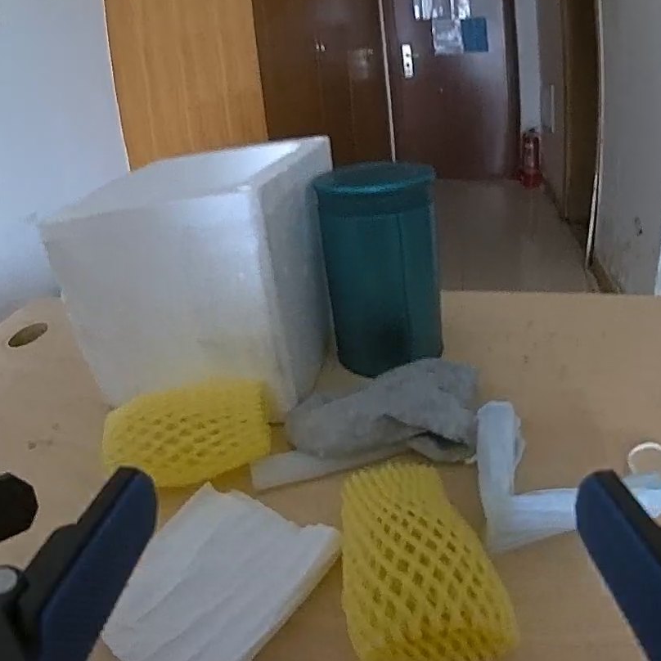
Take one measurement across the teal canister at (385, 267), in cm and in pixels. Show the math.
Real size ≈ 7.9 cm
Edges: (328, 276), (437, 259)
Apparent size = √((437 - 328)² + (276 - 259)²) = 110 px
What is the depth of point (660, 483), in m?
0.214
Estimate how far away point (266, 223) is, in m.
0.277
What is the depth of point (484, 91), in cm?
359.7
